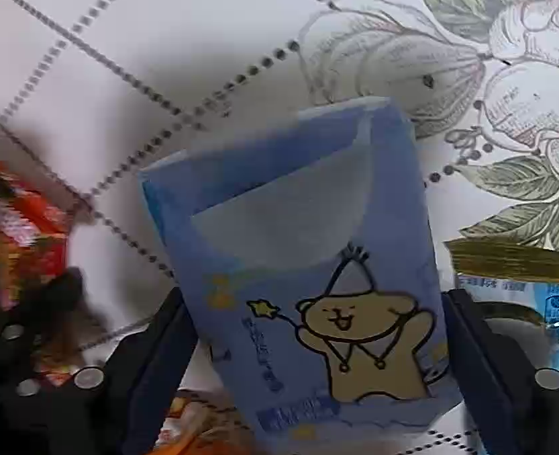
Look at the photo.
nearer item, the surface at (519, 103) vs the surface at (227, 85) = surface at (519, 103)
the surface at (106, 136) or the surface at (455, 312) farther away = surface at (106, 136)
depth of the surface at (258, 216) (centimetres) = 9.7
the surface at (535, 271) depth (centimetres) = 10.3
depth to the surface at (230, 360) (centimetres) = 11.3
